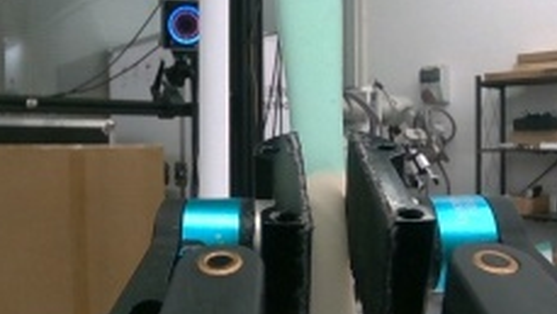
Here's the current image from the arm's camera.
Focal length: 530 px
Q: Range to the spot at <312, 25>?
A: 0.13 m
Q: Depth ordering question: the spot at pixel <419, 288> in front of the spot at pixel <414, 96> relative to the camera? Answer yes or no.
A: yes
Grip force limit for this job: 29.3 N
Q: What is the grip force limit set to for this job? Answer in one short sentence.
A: The grip force limit is set to 29.3 N.
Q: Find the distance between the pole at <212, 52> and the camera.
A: 0.33 m
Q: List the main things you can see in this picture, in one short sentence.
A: I can see a black gripper with bright blue parts, a pale green and cream object, a brown box, a shelf, cables and a device with a glowing ring.
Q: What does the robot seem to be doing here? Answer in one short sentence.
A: The gripper seems to be picking up or holding a pale green and cream object between its two fingers.
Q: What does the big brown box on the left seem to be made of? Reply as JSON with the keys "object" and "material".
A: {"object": "brown box", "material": "cardboard"}
